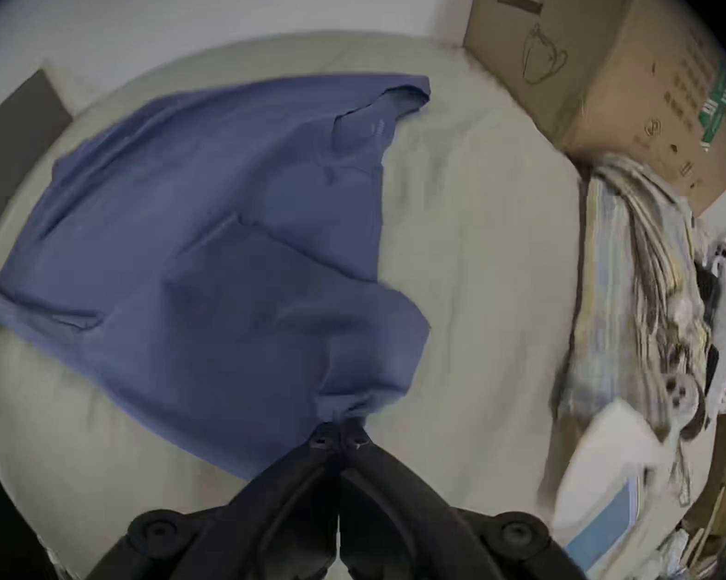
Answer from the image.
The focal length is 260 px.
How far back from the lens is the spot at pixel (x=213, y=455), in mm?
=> ~108 millimetres.
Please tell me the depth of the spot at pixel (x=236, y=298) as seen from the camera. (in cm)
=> ~14.7 centimetres.
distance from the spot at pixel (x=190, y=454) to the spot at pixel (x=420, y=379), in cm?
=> ~14.2 centimetres.
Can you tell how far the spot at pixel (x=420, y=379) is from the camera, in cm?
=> ~14.1 centimetres.
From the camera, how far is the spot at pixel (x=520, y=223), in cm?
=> ~20.1 centimetres.
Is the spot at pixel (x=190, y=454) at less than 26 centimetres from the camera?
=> Yes.
